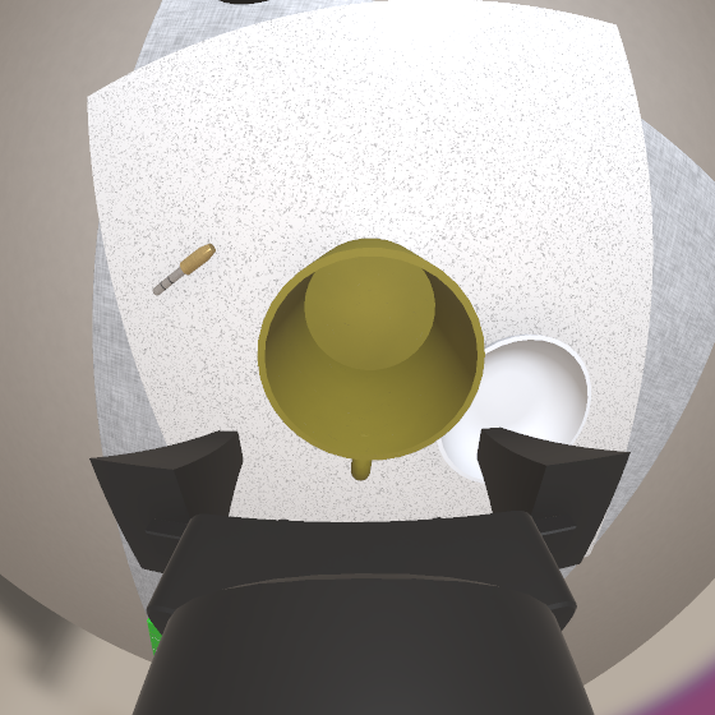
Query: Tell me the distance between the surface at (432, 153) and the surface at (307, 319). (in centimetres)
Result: 12.8
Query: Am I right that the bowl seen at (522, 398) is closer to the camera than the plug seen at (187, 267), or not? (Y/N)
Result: N
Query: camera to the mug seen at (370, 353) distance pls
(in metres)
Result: 0.229
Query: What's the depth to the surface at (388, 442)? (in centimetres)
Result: 15.5
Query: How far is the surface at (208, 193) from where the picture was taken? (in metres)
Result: 0.198
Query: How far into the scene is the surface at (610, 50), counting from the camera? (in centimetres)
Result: 14.5
